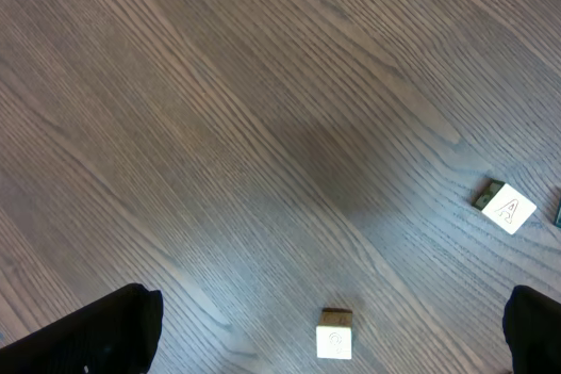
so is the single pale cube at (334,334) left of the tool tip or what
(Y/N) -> N
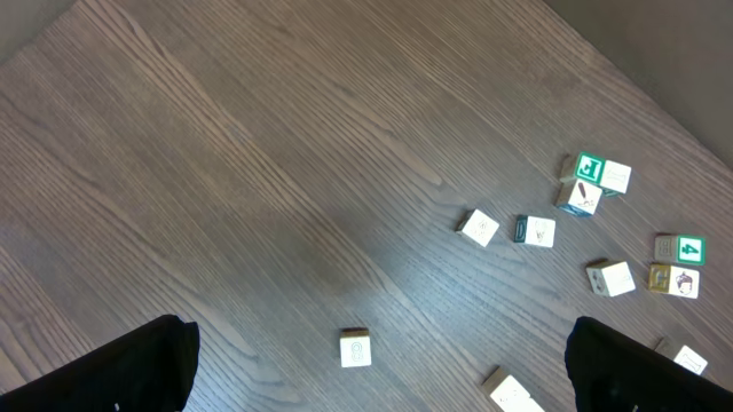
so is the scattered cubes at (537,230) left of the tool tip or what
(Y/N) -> N
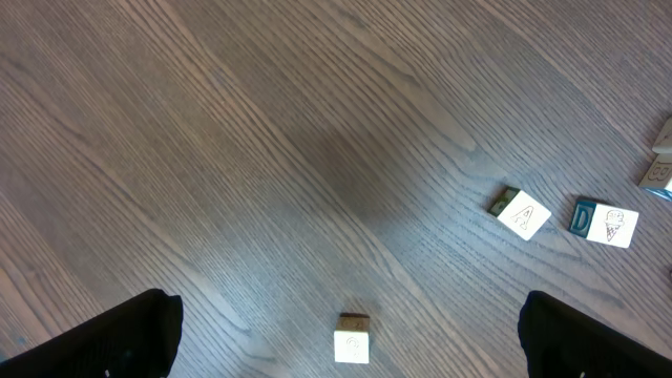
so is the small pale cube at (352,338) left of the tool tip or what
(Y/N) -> N
